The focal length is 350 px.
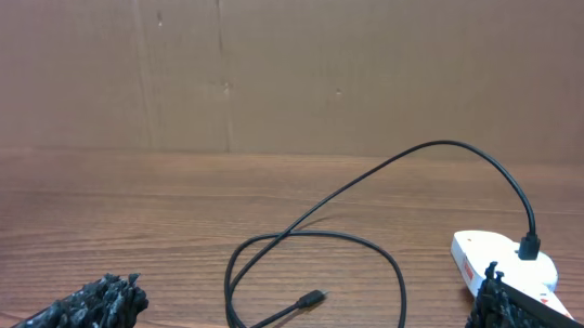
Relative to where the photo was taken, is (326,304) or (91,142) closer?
(326,304)

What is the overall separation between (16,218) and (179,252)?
24.2 centimetres

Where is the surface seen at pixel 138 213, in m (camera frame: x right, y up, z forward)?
(-0.202, -0.066, 0.471)

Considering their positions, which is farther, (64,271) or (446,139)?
(446,139)

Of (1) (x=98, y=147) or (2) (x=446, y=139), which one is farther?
(1) (x=98, y=147)

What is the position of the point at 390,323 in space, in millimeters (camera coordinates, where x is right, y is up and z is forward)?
(87, -140, 304)

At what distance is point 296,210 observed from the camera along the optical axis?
471 millimetres

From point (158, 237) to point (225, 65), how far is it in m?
0.307

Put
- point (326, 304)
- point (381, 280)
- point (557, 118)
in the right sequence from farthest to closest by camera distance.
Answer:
point (557, 118), point (381, 280), point (326, 304)

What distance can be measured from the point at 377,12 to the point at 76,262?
1.692 ft

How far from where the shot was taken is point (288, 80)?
1.933 feet

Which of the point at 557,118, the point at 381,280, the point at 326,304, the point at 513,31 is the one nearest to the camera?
the point at 326,304

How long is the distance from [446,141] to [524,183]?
13.2cm

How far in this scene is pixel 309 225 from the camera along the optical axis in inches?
17.29

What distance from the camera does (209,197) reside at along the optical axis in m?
0.506

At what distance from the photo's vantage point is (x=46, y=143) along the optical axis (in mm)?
688

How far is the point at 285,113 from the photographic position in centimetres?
61.3

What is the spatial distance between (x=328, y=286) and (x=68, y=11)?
593 mm

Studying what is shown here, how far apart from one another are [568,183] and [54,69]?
871 mm

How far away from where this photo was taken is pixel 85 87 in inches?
24.96

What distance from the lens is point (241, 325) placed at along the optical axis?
30.4 cm

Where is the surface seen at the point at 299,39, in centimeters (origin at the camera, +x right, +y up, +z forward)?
(1.3, 19.8, 56.0)

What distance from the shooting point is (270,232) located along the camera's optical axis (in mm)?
427
